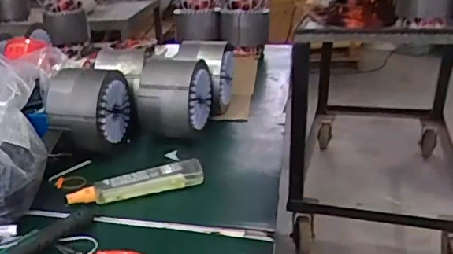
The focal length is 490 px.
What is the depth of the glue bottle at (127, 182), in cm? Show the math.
Edge pixels: (66, 198), (203, 170)
Actual size ≈ 22.1 cm
Size in pixels = √((203 - 66)² + (198 - 170)²) = 140 px
Depth = focal length · actual size / size in pixels = 490 · 22.1 / 140 = 77.3 cm
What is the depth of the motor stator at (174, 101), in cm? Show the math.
Edge pixels: (172, 58), (172, 137)
Actual size ≈ 15.8 cm
Size in pixels = 137 - 58 = 79 px
Depth = focal length · actual size / size in pixels = 490 · 15.8 / 79 = 98.0 cm
